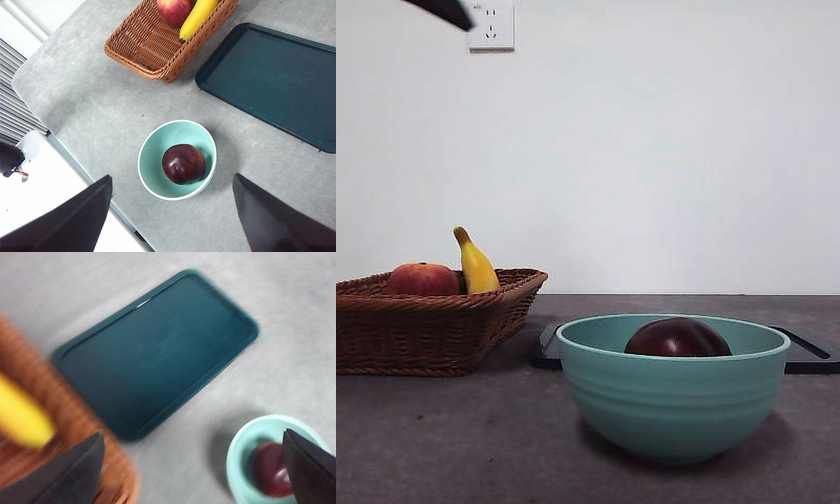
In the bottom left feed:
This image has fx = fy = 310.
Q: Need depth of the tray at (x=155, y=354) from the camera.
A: It's about 43.5 cm away.
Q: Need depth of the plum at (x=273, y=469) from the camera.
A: It's about 34.2 cm away.
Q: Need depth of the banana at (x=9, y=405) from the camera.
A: It's about 32.6 cm away.
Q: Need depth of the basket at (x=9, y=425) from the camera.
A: It's about 32.2 cm away.
